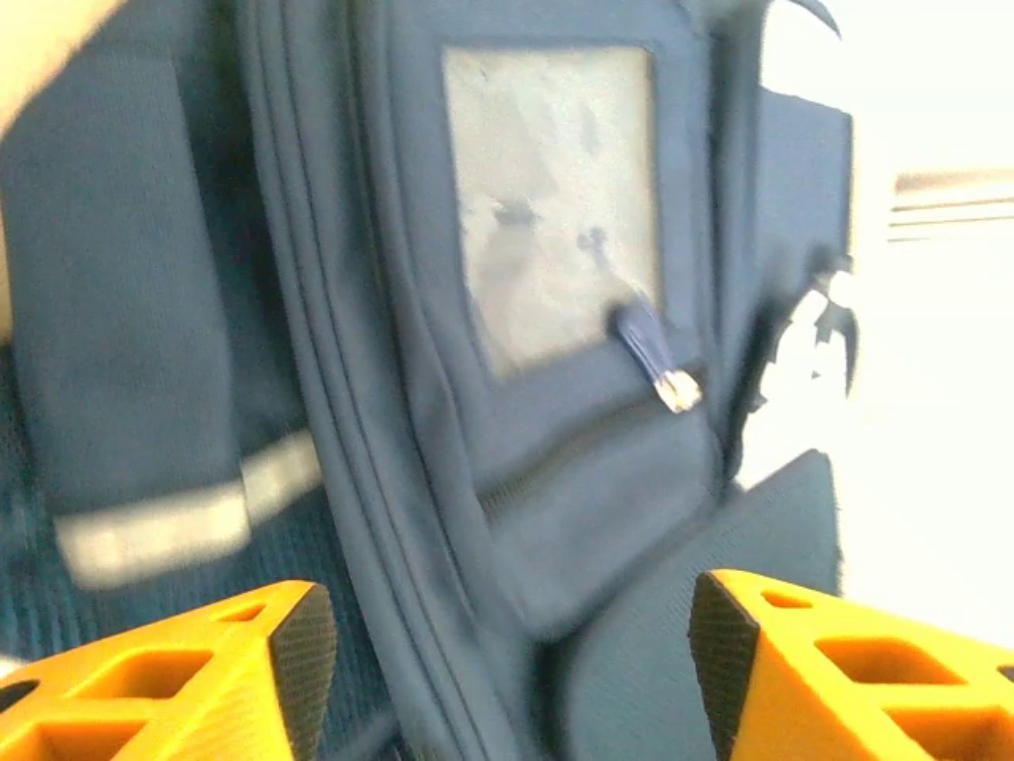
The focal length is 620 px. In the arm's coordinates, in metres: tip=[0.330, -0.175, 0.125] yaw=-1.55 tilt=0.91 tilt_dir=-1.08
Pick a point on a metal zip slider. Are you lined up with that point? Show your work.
Metal zip slider: pixel (639, 328)
Spot straight below the gripper: (277, 510)
Error right in the image ≈ 0.100 m
Error up in the image ≈ 0.041 m
Image right, in the arm's axes = (cos(yaw), sin(yaw)) = (cos(-1.55), sin(-1.55)) = (0.021, -1.000)
Image up, in the arm's axes = (-sin(yaw), cos(yaw)) = (1.000, 0.021)
Move = error right * image right + error up * image up = 0.100 * (0.021, -1.000) + 0.041 * (1.000, 0.021) = (0.043, -0.099) m
Target = tip + move = (0.330, -0.175) + (0.043, -0.099) = (0.373, -0.274) m
Distance to move = sqrt(0.043^2 + (-0.099)^2) = 0.108 m
Lined up (within 0.02 m)? 0.108 >= 0.02, so no
